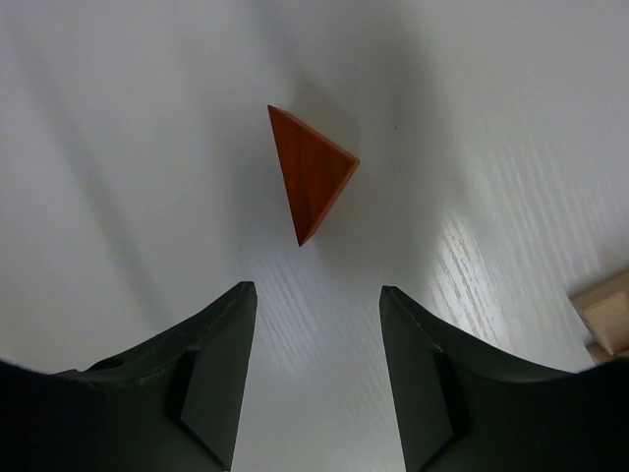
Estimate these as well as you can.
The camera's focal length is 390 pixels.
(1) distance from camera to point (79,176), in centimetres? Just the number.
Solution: 20.3
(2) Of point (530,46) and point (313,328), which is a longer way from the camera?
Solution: point (313,328)
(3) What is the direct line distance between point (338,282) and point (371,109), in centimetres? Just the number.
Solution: 8.2
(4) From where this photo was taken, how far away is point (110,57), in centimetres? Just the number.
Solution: 18.8
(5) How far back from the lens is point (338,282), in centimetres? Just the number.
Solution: 19.1
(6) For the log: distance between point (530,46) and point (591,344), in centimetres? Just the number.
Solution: 13.4
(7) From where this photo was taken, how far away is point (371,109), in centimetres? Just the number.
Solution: 17.2
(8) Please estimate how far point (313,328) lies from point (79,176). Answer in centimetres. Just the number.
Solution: 14.7
